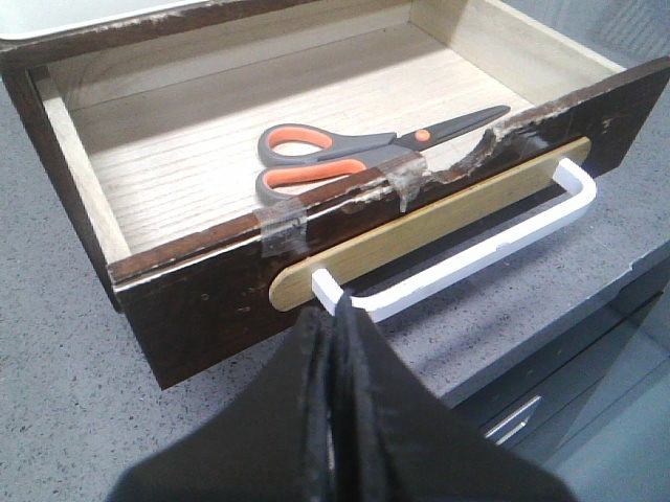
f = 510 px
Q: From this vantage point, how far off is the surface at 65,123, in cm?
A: Approx. 26.6cm.
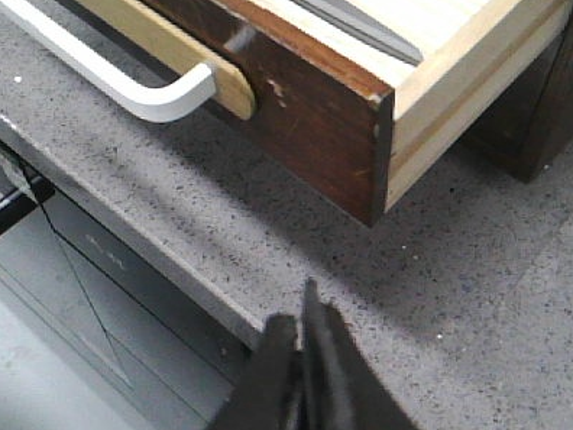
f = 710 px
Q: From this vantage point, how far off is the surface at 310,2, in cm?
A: Approx. 33.7cm.
